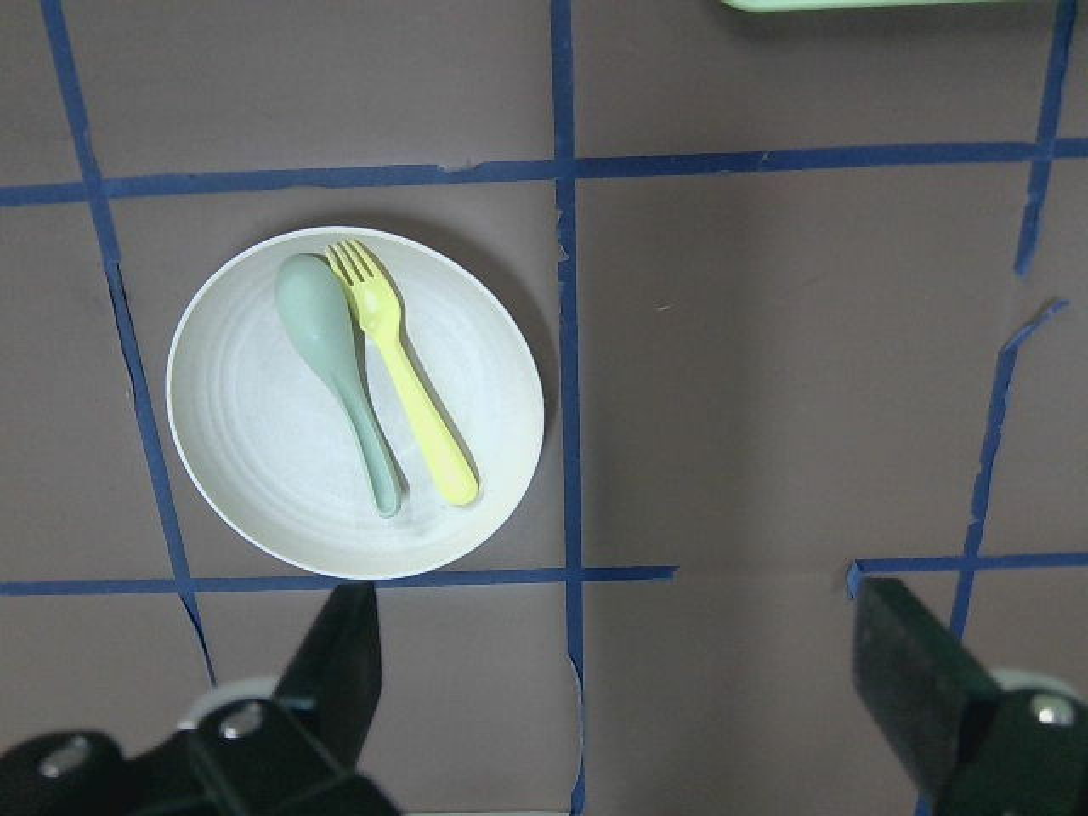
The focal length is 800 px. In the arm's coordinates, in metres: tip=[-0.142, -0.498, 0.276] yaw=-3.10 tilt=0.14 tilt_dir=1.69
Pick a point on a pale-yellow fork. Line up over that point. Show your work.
Pale-yellow fork: pixel (405, 393)
Spot straight below the gripper: (584, 299)
Gap right in the image ≈ -0.098 m
Gap up in the image ≈ -0.048 m
Image right, in the arm's axes = (cos(yaw), sin(yaw)) = (cos(-3.10), sin(-3.10)) = (-0.999, -0.042)
Image up, in the arm's axes = (-sin(yaw), cos(yaw)) = (0.042, -0.999)
Move = gap right × image right + gap up × image up = -0.098 × (-0.999, -0.042) + (-0.048) × (0.042, -0.999) = (0.096, 0.052) m
Goal = tip + move = (-0.142, -0.498) + (0.096, 0.052) = (-0.046, -0.446) m
Distance to move = √(0.096² + 0.052²) = 0.109 m
Already lined up (within 0.02 m)? 0.109 ≥ 0.02, so no
